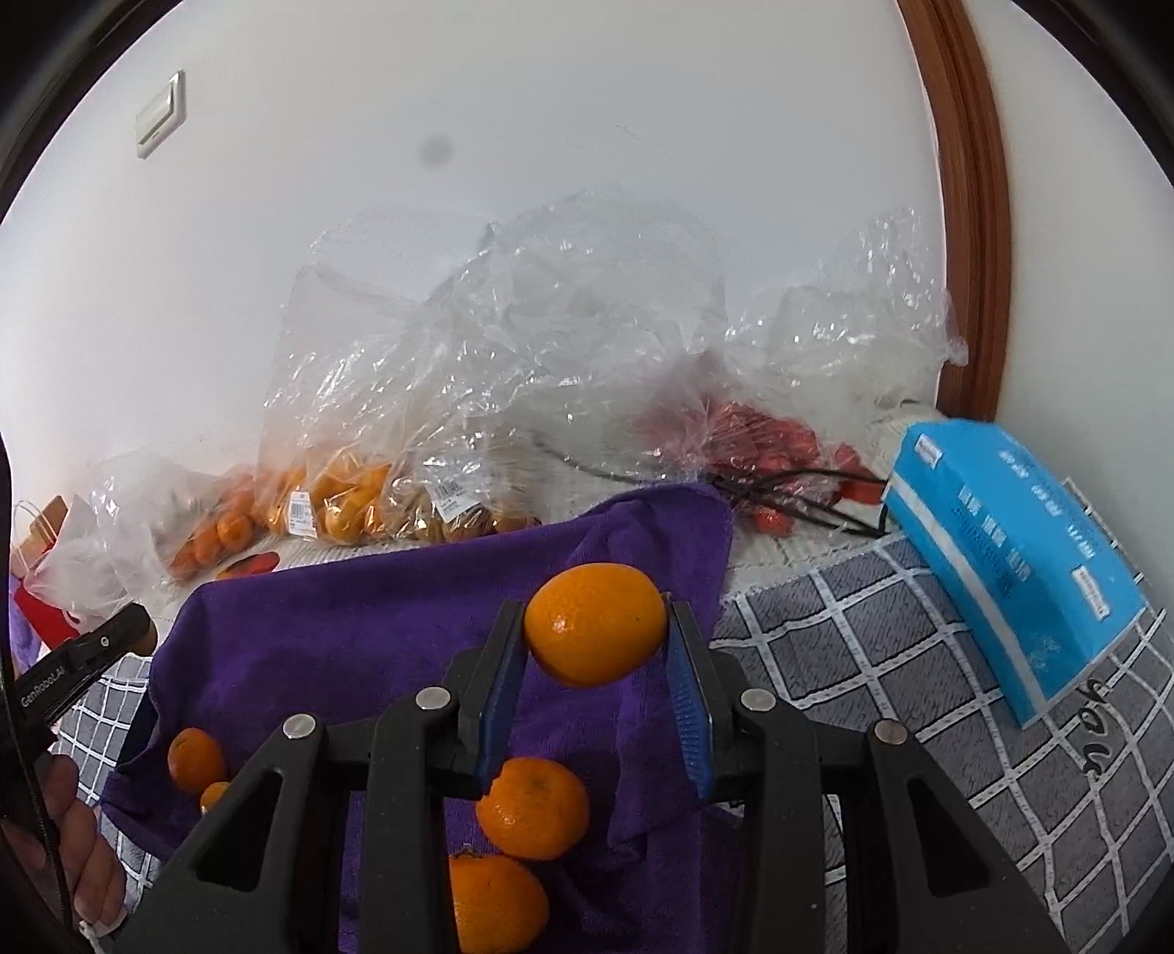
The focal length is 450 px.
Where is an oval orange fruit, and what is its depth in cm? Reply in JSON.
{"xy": [596, 621], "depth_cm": 10.1}
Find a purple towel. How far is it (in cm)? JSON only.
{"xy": [336, 641], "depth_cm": 23.6}
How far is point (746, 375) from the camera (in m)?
0.31
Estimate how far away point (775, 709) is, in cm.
7.2
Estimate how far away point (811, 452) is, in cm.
26.8
